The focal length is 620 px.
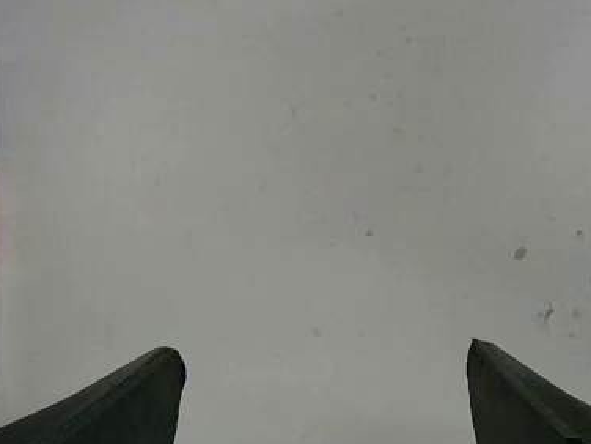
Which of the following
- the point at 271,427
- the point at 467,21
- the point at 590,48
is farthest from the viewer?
the point at 271,427

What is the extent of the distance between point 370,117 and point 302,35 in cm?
5.6

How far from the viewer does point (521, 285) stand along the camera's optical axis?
0.247 meters

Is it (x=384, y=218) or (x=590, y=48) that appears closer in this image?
(x=590, y=48)

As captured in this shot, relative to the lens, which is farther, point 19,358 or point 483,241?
point 19,358

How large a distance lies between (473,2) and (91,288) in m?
0.273

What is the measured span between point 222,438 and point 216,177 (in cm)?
14.1

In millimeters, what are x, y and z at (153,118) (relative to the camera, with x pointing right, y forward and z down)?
(-80, 364, -57)

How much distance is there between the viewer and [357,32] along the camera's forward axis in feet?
0.963

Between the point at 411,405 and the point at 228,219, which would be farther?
the point at 228,219

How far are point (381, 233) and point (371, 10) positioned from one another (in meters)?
0.102

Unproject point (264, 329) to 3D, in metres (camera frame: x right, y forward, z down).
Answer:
(-0.016, 0.319, 0.056)

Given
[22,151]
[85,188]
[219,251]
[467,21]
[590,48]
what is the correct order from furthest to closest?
[22,151] > [85,188] > [219,251] > [467,21] > [590,48]

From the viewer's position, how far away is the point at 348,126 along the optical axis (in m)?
0.295

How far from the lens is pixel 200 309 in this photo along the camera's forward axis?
34.2 centimetres

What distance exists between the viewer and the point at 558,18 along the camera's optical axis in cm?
24.4

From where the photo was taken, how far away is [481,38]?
261 mm

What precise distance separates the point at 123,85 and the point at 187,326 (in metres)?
0.146

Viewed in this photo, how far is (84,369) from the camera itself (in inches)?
15.53

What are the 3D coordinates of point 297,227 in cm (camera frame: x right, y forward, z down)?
(0.2, 30.9, 0.3)

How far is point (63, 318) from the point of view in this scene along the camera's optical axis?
406 millimetres

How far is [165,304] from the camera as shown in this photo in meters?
0.357

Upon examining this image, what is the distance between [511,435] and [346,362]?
18.9 centimetres
